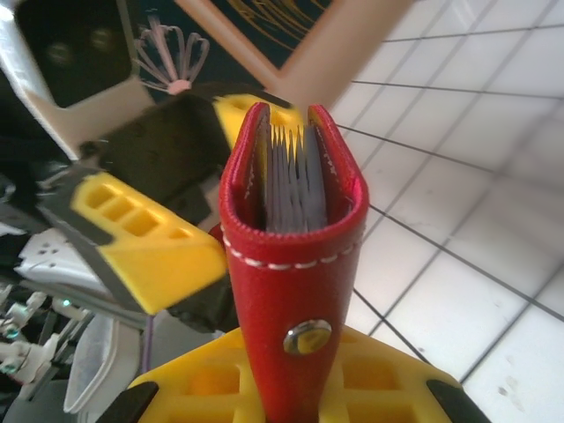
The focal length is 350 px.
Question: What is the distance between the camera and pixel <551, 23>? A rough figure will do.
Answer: approx. 422 mm

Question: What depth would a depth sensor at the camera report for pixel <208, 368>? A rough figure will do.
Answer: approx. 70 mm

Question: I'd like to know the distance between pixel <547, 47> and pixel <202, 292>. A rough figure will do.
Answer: approx. 513 mm

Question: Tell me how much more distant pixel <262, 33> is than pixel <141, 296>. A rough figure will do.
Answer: approx. 560 mm

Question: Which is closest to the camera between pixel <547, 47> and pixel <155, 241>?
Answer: pixel <155, 241>

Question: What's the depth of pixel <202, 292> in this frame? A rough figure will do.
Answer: approx. 448 mm

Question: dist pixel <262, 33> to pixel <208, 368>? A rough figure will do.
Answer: approx. 726 mm

